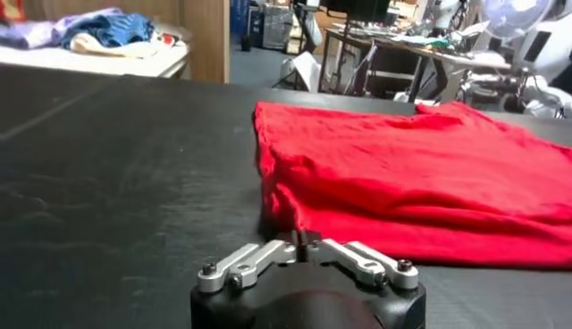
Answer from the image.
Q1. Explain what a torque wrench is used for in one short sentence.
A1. It tightens bolts or nuts to a specific torque.

Q2. Tell me if the red cloth located at 402,169 is nearer to the camera than 70 cm. True or false?
A2. true

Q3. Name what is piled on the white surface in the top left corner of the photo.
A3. a pile of clothes or fabric

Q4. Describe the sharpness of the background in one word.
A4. blurry

Q5. How far into the scene is pixel 39,123, counting from the camera? Answer in centimetres. Leave out the unit.
A5. 34.6

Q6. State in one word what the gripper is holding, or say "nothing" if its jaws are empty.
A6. nothing

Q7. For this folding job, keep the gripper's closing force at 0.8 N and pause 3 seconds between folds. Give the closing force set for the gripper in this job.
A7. 0.8 N

